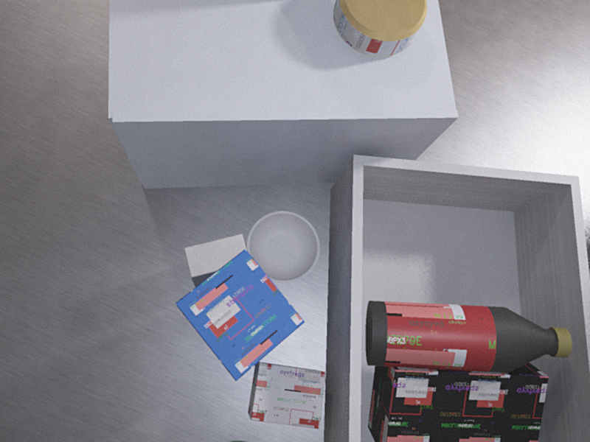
| depth at the box at 212,256 | 529 mm |
| depth at the bowl at 284,246 | 624 mm |
| depth at the surface at 267,1 | 493 mm |
| depth at the surface at 117,272 | 593 mm |
| depth at the surface at 518,402 | 527 mm |
| depth at the surface at 449,1 | 754 mm |
| the surface at 407,325 camera depth | 500 mm |
